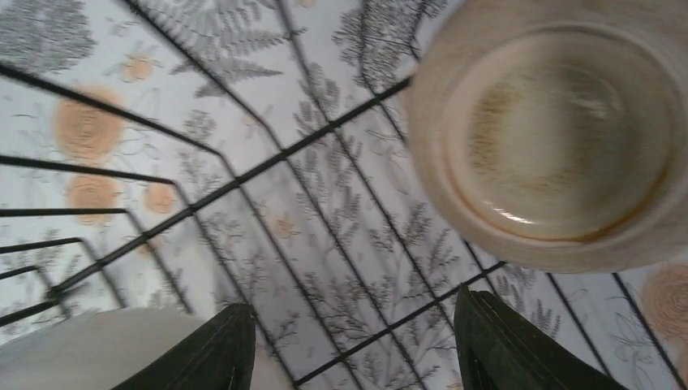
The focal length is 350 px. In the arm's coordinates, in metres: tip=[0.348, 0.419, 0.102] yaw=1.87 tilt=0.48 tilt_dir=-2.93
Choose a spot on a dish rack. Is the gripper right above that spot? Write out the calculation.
Dish rack: pixel (58, 290)
Going straight down, the gripper lands at: (347, 267)
Offset right in the picture ~ -0.161 m
Offset up in the picture ~ -0.012 m
Picture right, in the arm's axes = (cos(yaw), sin(yaw)) = (cos(1.87), sin(1.87)) = (-0.295, 0.956)
Picture up, in the arm's axes = (-sin(yaw), cos(yaw)) = (-0.956, -0.295)
Move = offset right * picture right + offset up * picture up = -0.161 * (-0.295, 0.956) + (-0.012) * (-0.956, -0.295) = (0.059, -0.150) m
Target = tip + move = (0.348, 0.419) + (0.059, -0.150) = (0.407, 0.269) m
Distance to move = sqrt(0.059**2 + (-0.150)**2) = 0.161 m
Lined up (within 0.02 m)? 0.161 >= 0.02, so no
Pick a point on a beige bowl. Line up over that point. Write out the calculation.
Beige bowl: pixel (548, 122)
Going straight down, the gripper lands at: (347, 267)
Offset right in the picture ~ 0.047 m
Offset up in the picture ~ 0.050 m
Picture right, in the arm's axes = (cos(yaw), sin(yaw)) = (cos(1.87), sin(1.87)) = (-0.295, 0.956)
Picture up, in the arm's axes = (-sin(yaw), cos(yaw)) = (-0.956, -0.295)
Move = offset right * picture right + offset up * picture up = 0.047 * (-0.295, 0.956) + 0.050 * (-0.956, -0.295) = (-0.062, 0.030) m
Target = tip + move = (0.348, 0.419) + (-0.062, 0.030) = (0.286, 0.449) m
Distance to move = sqrt((-0.062)**2 + 0.030**2) = 0.069 m
Lined up before moving (within 0.02 m)? 0.069 >= 0.02, so no
